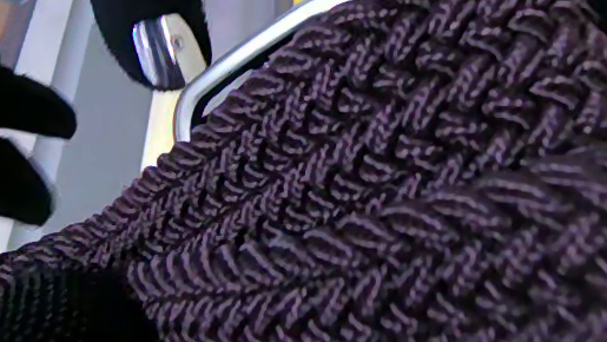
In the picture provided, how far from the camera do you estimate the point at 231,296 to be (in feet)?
0.224

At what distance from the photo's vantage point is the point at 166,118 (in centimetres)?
52.3

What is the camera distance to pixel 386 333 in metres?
0.057

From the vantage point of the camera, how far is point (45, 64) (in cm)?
51.1

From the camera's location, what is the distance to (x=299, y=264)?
0.207 ft

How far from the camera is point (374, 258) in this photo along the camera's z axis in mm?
58

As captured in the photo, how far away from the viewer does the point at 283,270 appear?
0.210ft

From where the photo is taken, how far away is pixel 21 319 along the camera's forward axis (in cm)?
7.2

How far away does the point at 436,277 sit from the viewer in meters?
0.054
